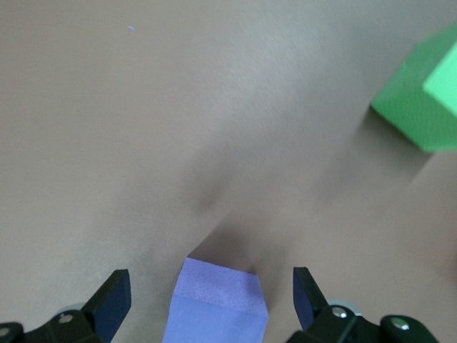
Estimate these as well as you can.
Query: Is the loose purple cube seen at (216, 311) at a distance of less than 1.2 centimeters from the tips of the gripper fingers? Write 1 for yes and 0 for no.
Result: 0
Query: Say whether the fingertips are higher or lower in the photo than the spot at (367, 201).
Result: lower
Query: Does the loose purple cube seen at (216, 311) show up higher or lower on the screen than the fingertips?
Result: lower
